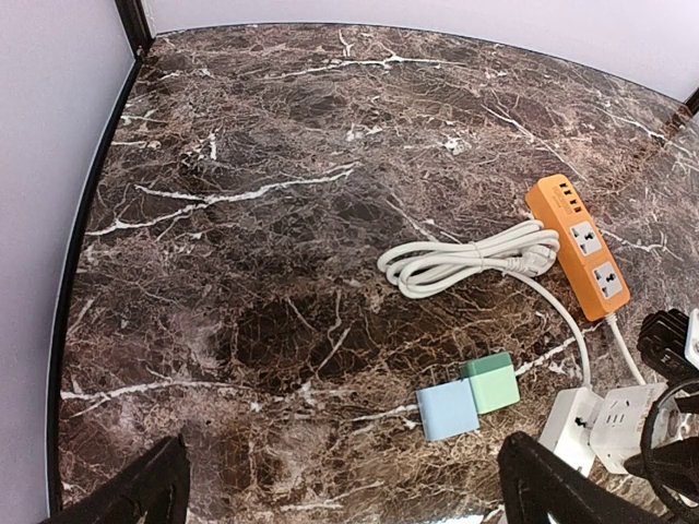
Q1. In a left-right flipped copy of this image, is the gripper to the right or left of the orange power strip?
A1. right

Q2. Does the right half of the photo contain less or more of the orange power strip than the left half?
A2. more

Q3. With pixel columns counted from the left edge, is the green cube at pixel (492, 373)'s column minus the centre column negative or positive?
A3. positive

